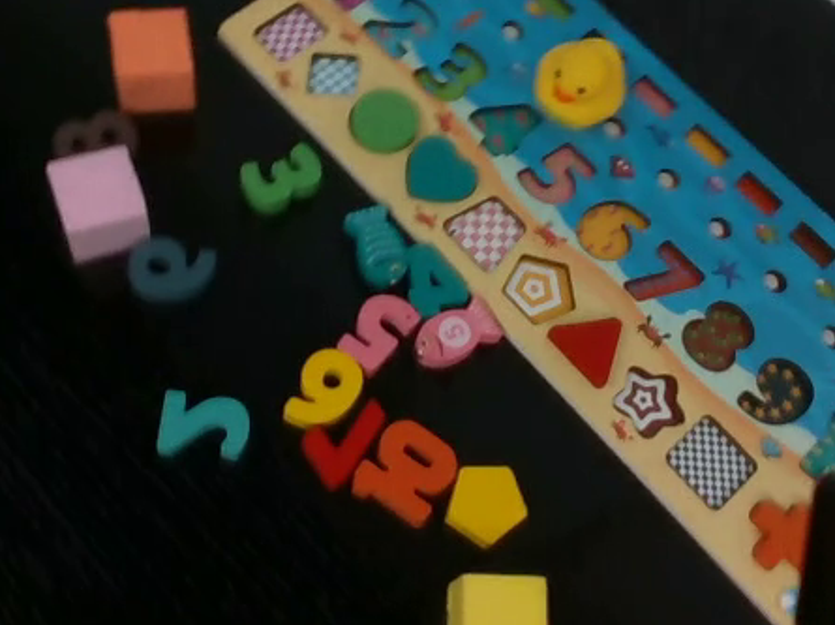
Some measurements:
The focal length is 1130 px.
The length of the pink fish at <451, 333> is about 2 inches.
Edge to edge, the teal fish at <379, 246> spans 1 inch.
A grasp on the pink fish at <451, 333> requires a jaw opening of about 1 inch.
